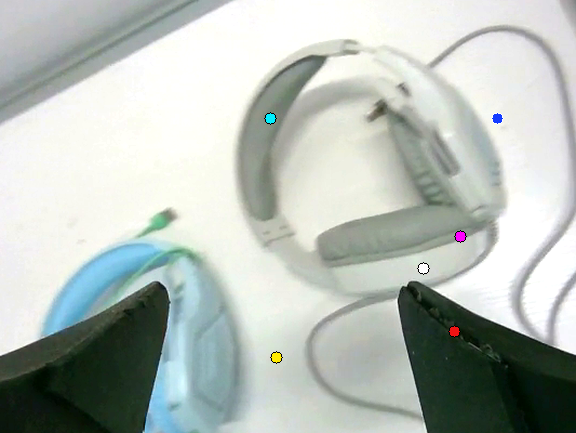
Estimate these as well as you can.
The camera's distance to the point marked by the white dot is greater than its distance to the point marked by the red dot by 6.4 inches.
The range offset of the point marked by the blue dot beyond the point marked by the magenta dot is 3.5 inches.
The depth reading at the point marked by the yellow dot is 15.1 inches.
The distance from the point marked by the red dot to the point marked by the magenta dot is 7.0 inches.
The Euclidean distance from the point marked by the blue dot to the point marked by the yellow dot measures 11.0 inches.
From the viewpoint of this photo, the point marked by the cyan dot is 14.2 inches away.
